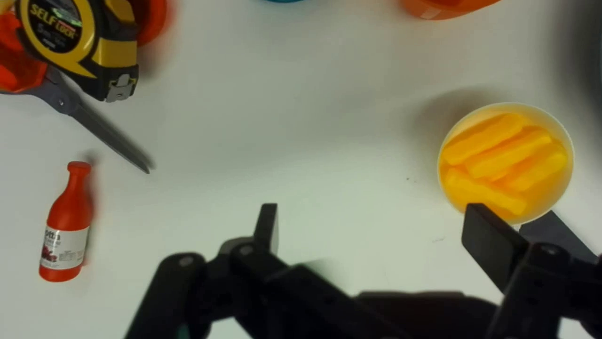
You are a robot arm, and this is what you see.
### Give the range difference of the spot at pixel (305, 59) relative to the spot at pixel (176, 280).
16.7 cm

### How far away does the spot at pixel (354, 30) sit from the point where this was shot?
25.6 cm

### Out of the spot at pixel (471, 38) and the spot at pixel (551, 120), which is closer in?
the spot at pixel (551, 120)

### If I'm looking through this camera, how far away is the spot at pixel (518, 92)?
24.7 cm

### What's the distance to the spot at pixel (94, 79) from the camera position?
23.4 cm

### Between the spot at pixel (305, 59) and the spot at pixel (551, 120), how far is it?
16.8 cm

